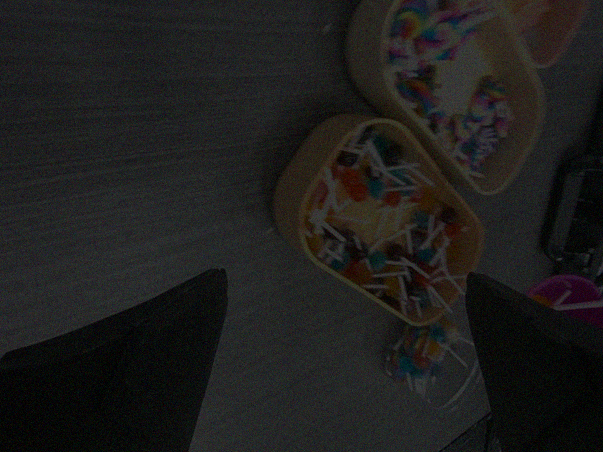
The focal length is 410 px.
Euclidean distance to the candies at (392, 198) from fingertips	6 inches
